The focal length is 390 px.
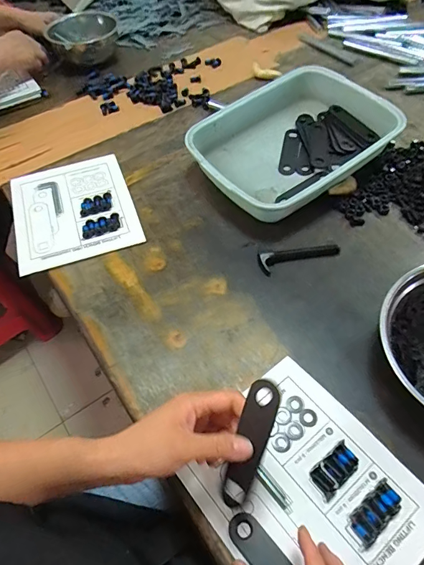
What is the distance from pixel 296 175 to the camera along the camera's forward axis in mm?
681

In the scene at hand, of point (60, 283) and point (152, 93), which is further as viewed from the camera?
point (152, 93)

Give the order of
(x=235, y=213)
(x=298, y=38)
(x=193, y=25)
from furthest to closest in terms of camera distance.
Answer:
(x=193, y=25), (x=298, y=38), (x=235, y=213)

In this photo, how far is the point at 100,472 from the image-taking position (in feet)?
1.031

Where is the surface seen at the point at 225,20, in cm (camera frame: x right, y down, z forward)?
(3.7, -71.7, 109.8)

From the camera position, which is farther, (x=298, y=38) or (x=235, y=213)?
(x=298, y=38)

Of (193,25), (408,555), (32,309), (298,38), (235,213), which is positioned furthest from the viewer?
(32,309)

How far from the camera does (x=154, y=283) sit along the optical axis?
1.854ft

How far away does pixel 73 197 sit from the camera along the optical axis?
2.194 ft

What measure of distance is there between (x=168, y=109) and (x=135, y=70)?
25.3 cm

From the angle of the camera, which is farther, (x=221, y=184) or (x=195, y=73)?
(x=195, y=73)

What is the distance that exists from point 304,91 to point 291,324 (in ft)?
1.545

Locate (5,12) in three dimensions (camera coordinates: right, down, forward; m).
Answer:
(-0.494, -0.647, 0.949)

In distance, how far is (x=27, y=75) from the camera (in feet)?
2.981

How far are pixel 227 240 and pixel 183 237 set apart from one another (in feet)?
0.229

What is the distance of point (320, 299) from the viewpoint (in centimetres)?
54.6

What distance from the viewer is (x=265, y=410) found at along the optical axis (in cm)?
32.8

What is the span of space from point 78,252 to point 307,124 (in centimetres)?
47.4

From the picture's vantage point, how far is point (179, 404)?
333mm

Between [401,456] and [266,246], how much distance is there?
0.325m

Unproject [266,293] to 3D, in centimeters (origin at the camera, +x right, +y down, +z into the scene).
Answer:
(7.7, 1.5, 55.1)

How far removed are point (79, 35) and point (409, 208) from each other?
0.898 metres

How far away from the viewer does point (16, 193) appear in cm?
67.5
